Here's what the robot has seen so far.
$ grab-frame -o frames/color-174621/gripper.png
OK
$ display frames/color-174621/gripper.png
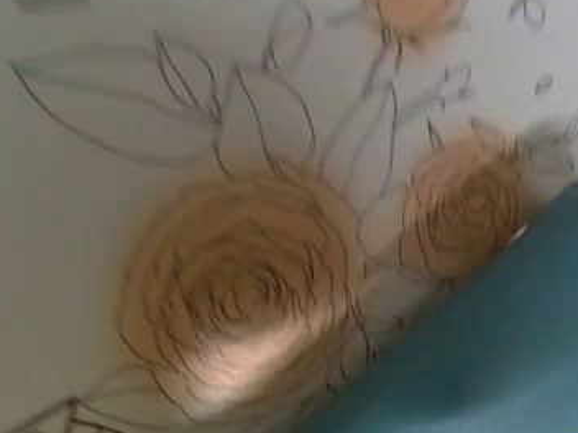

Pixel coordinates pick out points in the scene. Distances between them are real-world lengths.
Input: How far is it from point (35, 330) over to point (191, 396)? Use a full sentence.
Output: Taking depth into account, point (35, 330) and point (191, 396) are 2.5 cm apart.
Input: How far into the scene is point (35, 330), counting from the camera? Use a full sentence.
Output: The distance from the camera to point (35, 330) comes out to 9.2 cm.
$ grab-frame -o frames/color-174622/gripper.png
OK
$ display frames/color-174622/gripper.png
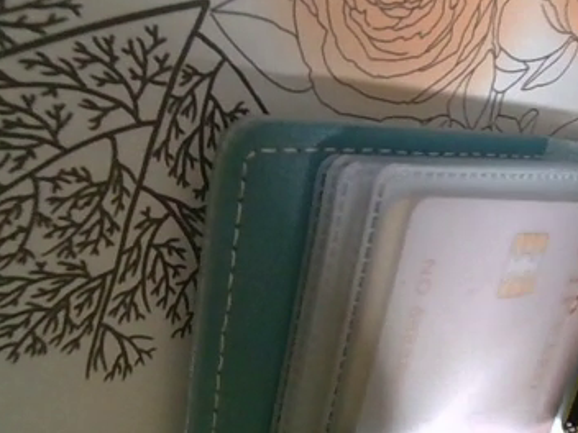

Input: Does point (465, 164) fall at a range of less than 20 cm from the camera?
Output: yep
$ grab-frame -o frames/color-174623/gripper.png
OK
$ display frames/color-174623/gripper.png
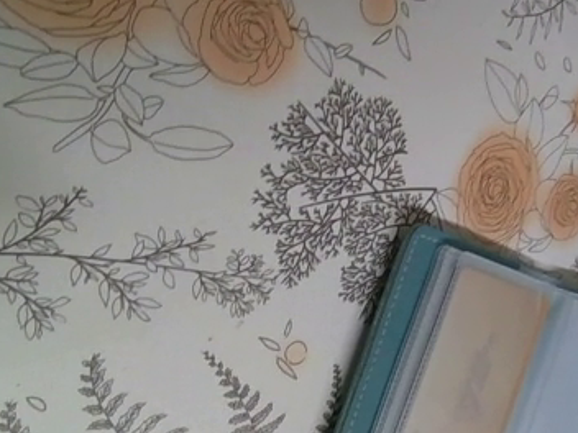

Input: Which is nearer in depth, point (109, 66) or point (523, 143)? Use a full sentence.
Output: Point (109, 66) and point (523, 143) differ in depth, and the closer of them is point (109, 66).
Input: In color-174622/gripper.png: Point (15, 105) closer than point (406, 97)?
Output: yep
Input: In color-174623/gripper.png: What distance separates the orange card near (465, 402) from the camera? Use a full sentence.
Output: The range from the camera to the orange card near (465, 402) is 21.2 cm.
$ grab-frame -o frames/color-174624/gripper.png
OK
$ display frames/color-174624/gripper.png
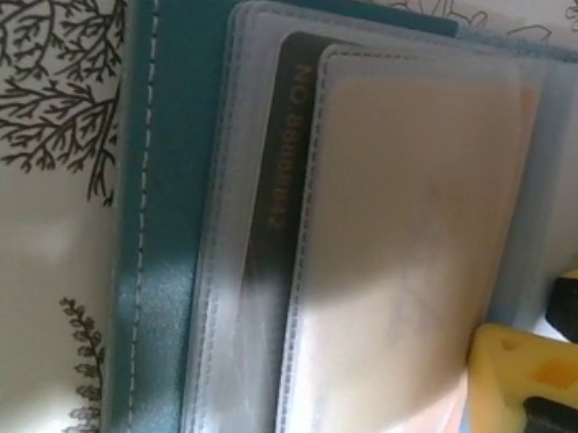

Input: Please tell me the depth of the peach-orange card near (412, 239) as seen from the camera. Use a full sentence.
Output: The distance from the camera to the peach-orange card near (412, 239) is 11.5 cm.
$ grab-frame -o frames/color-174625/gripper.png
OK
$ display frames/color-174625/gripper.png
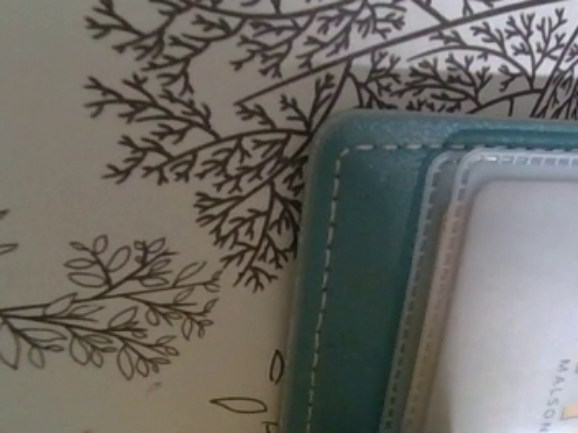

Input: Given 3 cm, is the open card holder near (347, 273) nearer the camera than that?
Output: nope
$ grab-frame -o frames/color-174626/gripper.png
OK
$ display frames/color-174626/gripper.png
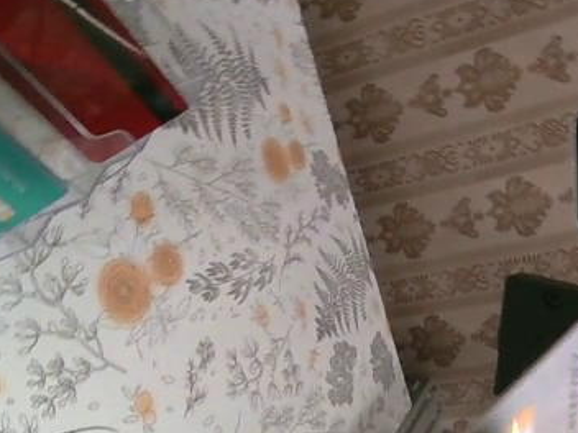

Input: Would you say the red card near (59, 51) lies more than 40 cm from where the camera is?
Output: nope
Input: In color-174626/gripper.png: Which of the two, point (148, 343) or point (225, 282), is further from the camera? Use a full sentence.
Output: Of the pair point (148, 343) and point (225, 282), the one farther out is point (225, 282).
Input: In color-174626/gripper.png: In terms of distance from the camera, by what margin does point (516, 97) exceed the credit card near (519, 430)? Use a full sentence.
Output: Taking the credit card near (519, 430) as the reference, point (516, 97) is farther away by 56.3 cm.
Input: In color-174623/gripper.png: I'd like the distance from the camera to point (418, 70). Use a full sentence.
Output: The depth of point (418, 70) is 19.1 cm.
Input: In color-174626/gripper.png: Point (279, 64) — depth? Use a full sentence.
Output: Point (279, 64) has a depth from the camera of 61.2 cm.
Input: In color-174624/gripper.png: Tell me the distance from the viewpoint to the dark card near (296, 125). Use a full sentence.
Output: In camera coordinates, the dark card near (296, 125) has a depth of 9.6 cm.
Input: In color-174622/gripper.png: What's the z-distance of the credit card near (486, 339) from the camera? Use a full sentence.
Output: The range from the camera to the credit card near (486, 339) is 10.0 cm.
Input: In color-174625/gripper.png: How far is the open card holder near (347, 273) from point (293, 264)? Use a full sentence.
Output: The direct distance between the open card holder near (347, 273) and point (293, 264) works out to 0.7 cm.
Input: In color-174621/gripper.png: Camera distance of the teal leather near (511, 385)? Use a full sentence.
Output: The distance from the camera to the teal leather near (511, 385) comes out to 10.2 cm.
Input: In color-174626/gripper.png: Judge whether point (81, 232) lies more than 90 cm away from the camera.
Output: nope
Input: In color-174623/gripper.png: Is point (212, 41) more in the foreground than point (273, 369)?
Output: yep
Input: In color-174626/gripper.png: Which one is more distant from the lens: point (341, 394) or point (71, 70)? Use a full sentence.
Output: Given point (341, 394) and point (71, 70), the farther one from the lens is point (341, 394).
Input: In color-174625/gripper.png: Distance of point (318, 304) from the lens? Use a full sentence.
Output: Measured from the camera, point (318, 304) is 7.9 cm away.
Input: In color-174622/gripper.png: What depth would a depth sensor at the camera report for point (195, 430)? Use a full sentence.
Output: The distance between the lens and point (195, 430) is 9.1 cm.
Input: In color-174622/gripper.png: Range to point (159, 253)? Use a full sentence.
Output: The camera sees point (159, 253) at a depth of 8.3 cm.
